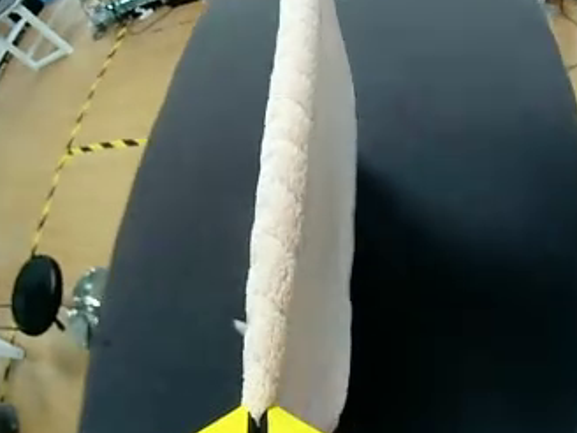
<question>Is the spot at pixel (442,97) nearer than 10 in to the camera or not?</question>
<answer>no</answer>
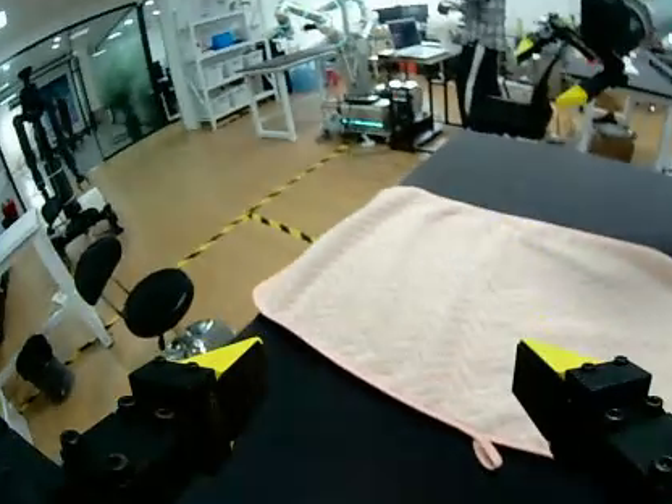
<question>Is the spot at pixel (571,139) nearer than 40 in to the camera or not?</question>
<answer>no</answer>
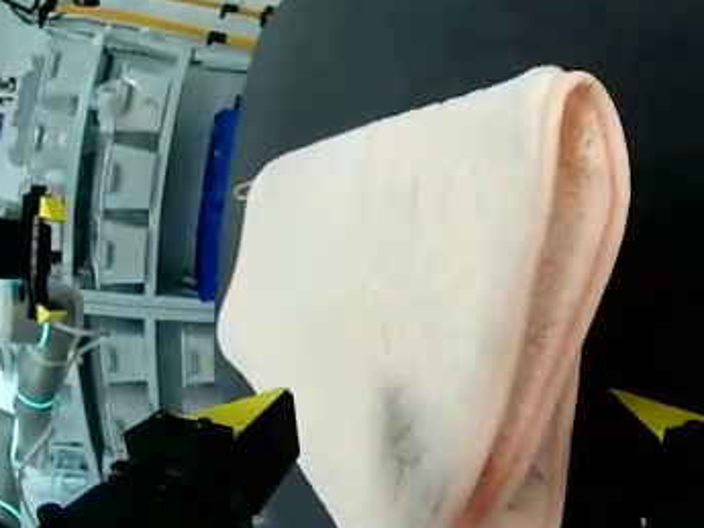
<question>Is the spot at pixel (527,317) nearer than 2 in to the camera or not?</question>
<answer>no</answer>
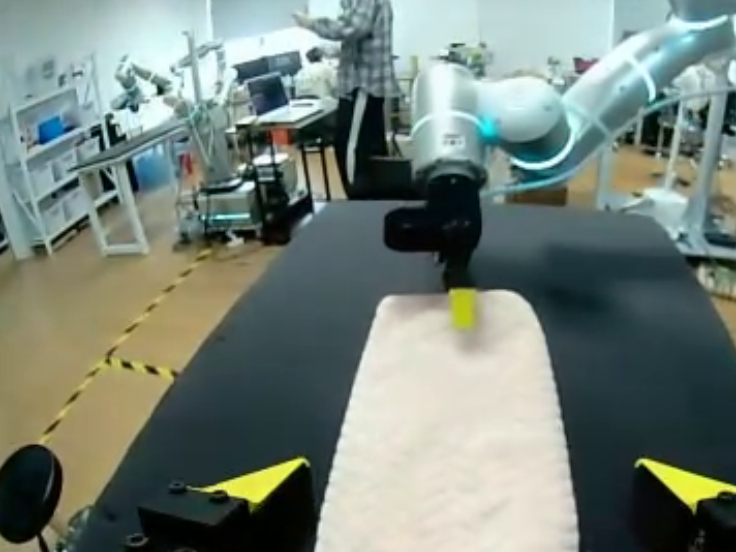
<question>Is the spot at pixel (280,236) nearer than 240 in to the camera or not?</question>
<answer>yes</answer>
